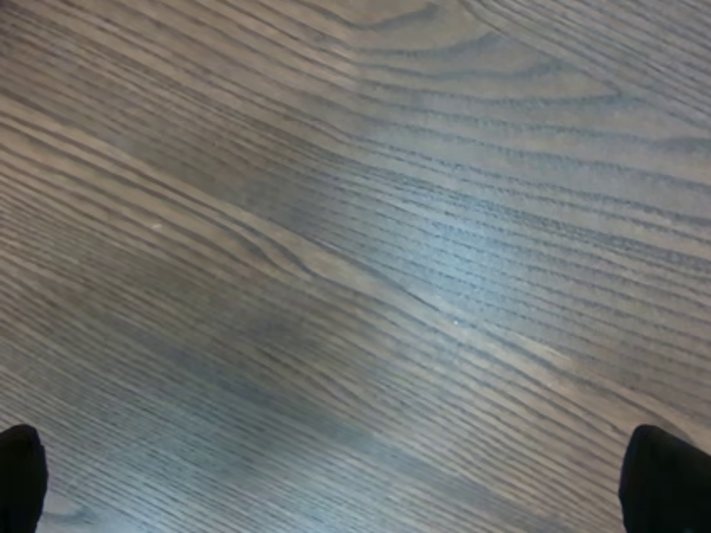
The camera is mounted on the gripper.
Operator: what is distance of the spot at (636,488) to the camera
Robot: around 8.5 centimetres
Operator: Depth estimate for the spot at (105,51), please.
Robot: around 24.5 centimetres
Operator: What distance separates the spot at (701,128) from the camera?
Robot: around 26.0 centimetres
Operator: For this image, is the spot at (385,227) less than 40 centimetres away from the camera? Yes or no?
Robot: yes
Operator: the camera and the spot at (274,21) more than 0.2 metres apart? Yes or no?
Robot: yes
